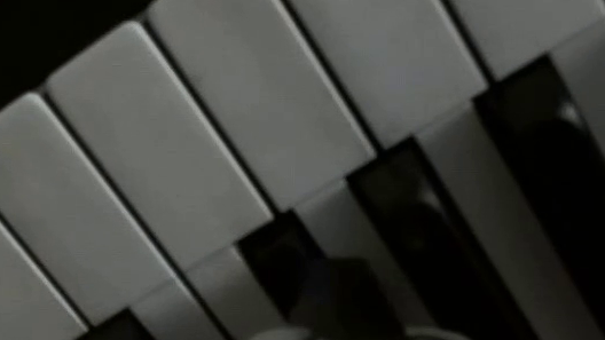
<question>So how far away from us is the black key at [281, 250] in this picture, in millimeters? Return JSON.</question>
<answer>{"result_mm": 168}</answer>
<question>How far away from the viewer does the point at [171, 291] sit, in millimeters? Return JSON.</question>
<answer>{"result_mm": 172}</answer>
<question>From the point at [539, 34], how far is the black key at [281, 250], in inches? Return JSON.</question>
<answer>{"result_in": 2.4}</answer>
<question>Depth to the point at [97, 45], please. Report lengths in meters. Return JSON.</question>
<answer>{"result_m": 0.155}</answer>
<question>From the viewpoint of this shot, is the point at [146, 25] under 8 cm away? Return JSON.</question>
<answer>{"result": false}</answer>
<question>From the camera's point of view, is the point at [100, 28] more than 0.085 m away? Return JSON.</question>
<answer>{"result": true}</answer>
